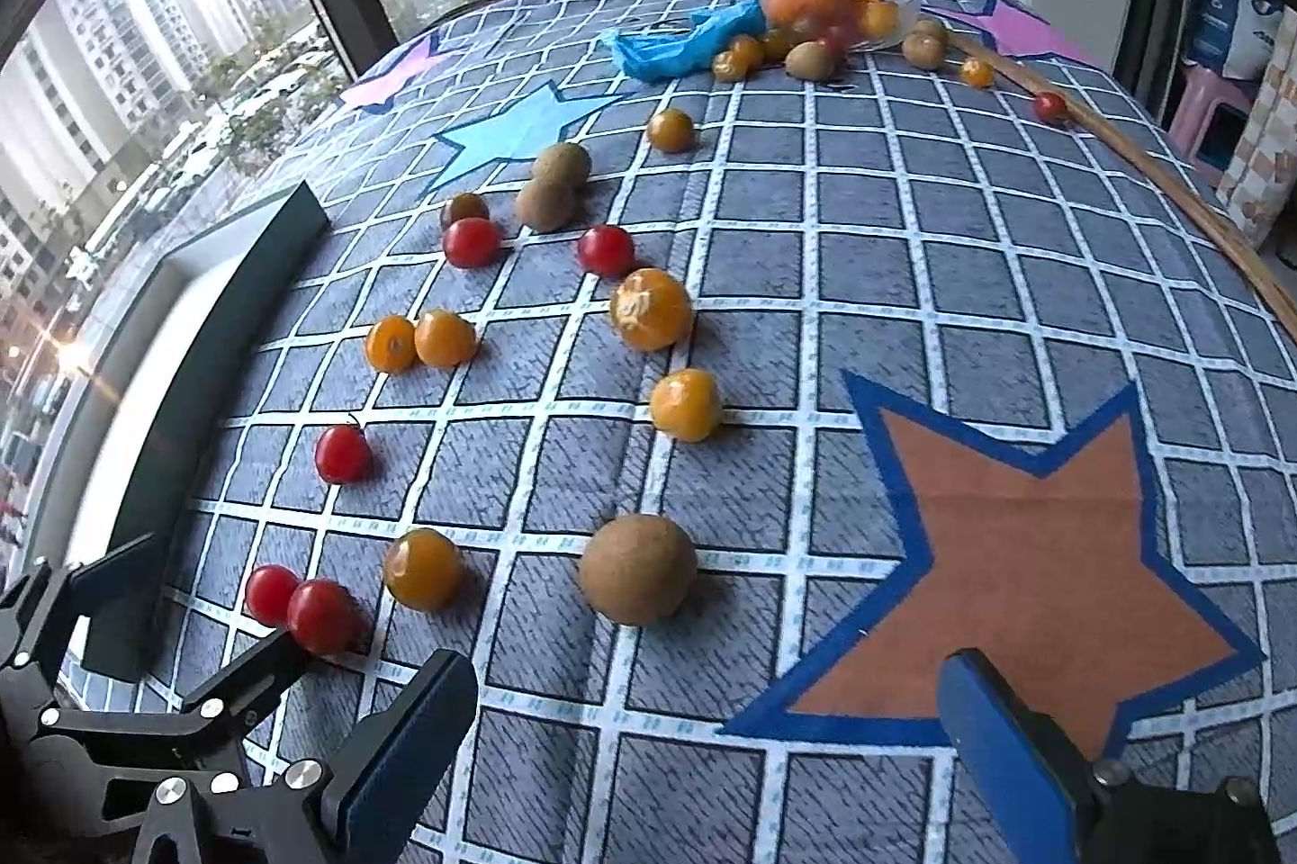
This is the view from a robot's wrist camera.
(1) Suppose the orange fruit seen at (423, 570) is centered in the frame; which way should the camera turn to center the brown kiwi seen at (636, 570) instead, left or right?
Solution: right
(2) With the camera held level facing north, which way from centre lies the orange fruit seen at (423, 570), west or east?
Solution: west
